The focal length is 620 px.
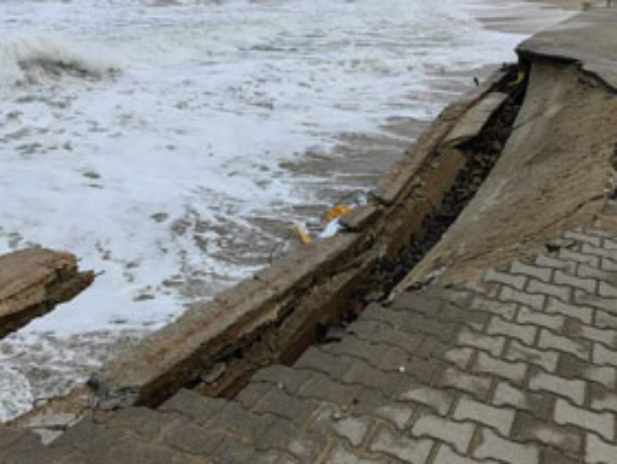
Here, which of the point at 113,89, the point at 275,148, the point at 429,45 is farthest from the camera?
the point at 429,45

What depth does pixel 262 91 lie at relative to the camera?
13.3 metres

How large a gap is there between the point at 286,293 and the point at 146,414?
5.23 feet

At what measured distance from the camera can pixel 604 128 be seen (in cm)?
768

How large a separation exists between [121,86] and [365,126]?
18.8ft

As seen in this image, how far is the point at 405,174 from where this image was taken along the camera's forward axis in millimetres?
6745

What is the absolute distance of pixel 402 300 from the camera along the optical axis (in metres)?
3.69

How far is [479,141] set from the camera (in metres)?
10.1

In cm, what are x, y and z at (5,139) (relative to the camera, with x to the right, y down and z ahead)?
(-449, -138, 922)

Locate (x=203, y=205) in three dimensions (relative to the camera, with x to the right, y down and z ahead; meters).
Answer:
(-1.21, -0.31, 7.17)

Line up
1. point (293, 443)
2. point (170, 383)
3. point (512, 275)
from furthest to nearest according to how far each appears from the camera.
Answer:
point (512, 275), point (170, 383), point (293, 443)

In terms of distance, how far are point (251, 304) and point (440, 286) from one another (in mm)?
1191

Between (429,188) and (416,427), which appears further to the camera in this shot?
(429,188)

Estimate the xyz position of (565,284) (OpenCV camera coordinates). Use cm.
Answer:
(159, 32, 380)

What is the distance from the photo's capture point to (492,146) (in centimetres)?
1048

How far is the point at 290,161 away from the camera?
8.91 m

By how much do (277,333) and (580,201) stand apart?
2.92 m

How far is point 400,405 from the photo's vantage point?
2.71 m

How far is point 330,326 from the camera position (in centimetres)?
476

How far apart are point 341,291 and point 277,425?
7.53 ft

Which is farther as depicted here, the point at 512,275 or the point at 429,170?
the point at 429,170

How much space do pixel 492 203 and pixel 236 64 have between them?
11.3 m

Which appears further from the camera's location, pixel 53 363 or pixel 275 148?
pixel 275 148
